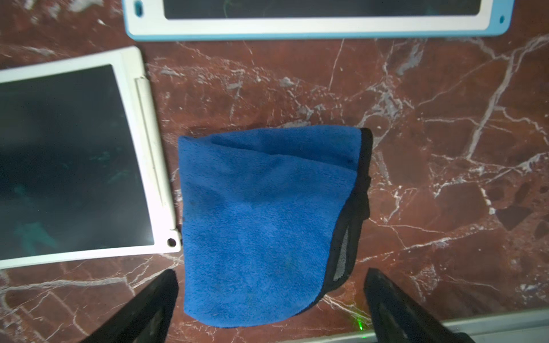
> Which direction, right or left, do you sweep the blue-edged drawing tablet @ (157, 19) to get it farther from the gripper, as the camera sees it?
left
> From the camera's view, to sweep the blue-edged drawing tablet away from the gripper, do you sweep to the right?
no
